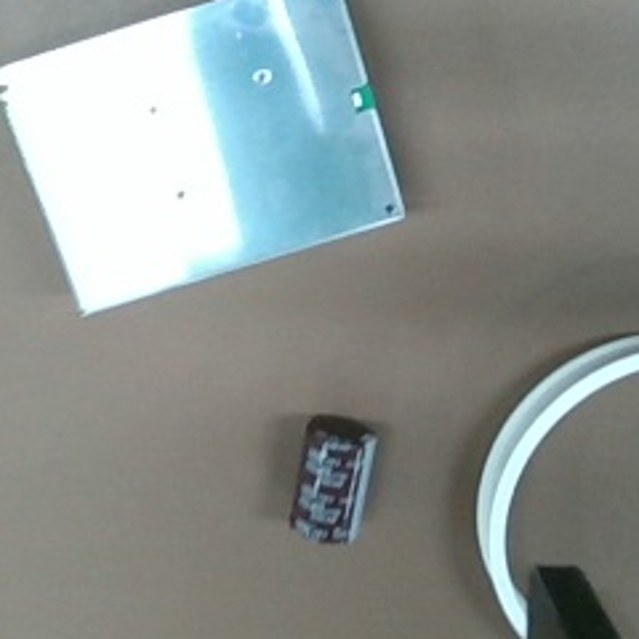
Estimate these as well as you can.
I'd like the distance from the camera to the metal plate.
385 mm
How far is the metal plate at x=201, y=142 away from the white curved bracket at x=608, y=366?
190 mm
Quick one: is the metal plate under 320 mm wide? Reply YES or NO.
YES
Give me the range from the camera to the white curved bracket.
423 mm
